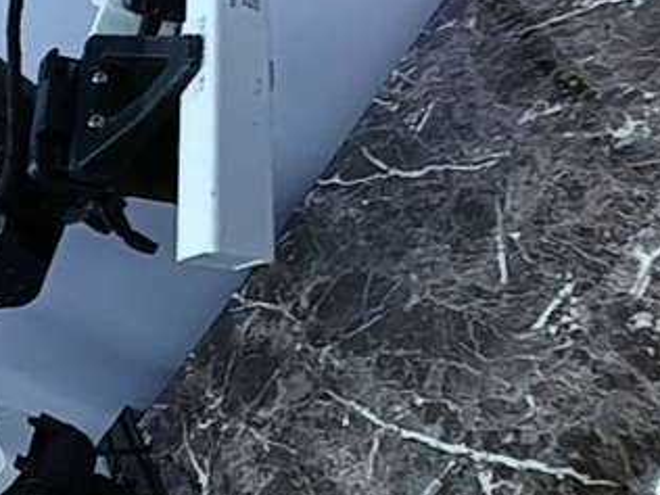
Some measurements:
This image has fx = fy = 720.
> Relative to the camera, is pixel [450, 310] nearer than pixel [351, 257]? True or false?
True.
> camera to pixel [314, 397] distance pls
About 586 mm.
> How much distance separates the camera from pixel [320, 59]?
About 837 mm.
> Relative to the camera, is pixel [155, 393] farther off than pixel [3, 433]? True or false?
True.
> distance camera pixel [485, 180]
About 586 mm.
